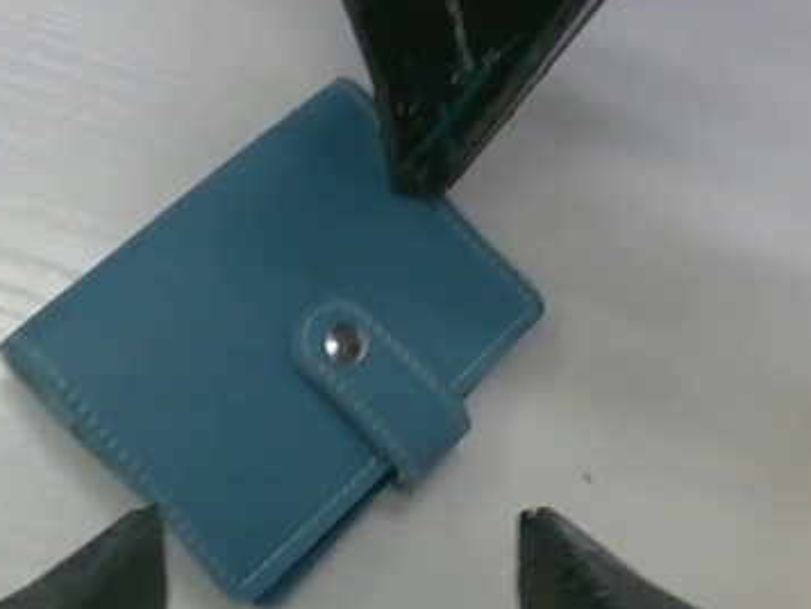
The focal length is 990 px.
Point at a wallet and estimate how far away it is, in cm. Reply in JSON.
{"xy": [257, 360], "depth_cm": 20.3}
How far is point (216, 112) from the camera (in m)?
0.234
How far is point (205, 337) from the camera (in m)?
0.202
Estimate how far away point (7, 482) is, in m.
0.202
